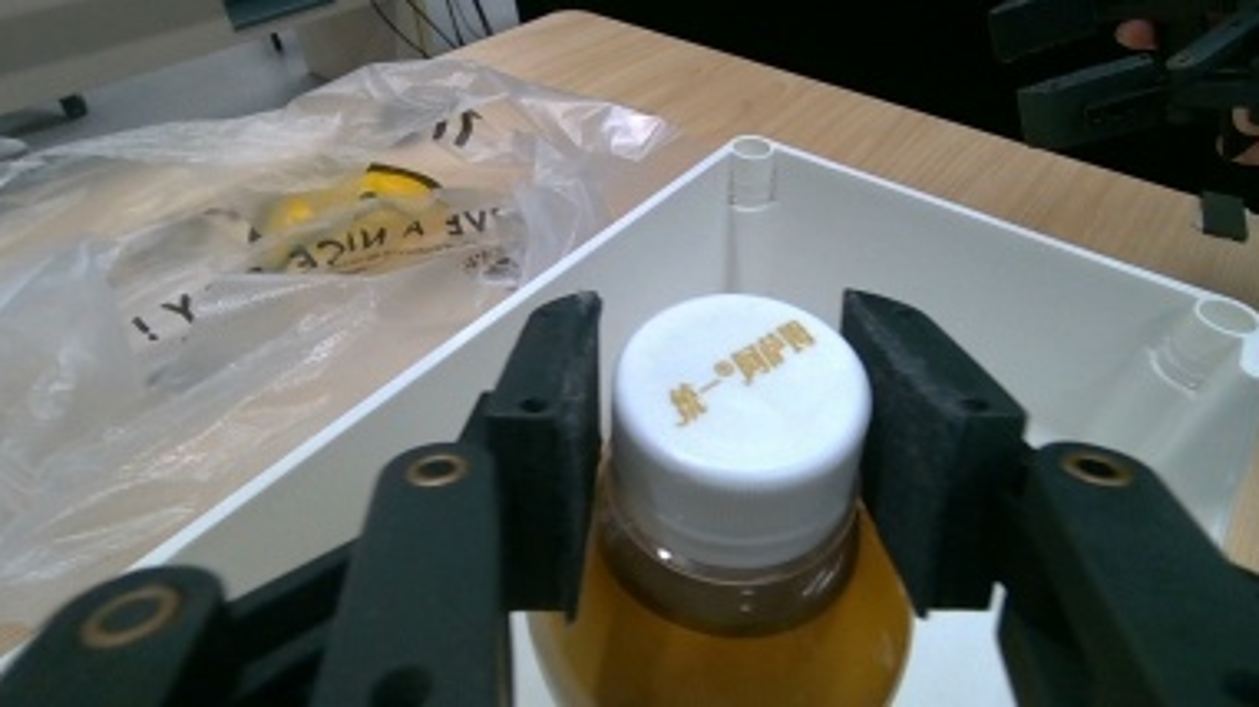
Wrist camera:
> Given the location of the bottle at pixel (745,609), what camera-frame translation (left/right, up/down, forward/back) would bring the white cap at pixel (738,414) to it?
1) right by 0.1cm; up by 2.3cm; forward by 0.2cm
2) right by 0.1cm; down by 2.3cm; forward by 0.2cm
2)
> Is a gripper opening of 1cm too small to fit around the white cap at pixel (738,414)?
1) Yes
2) No
1)
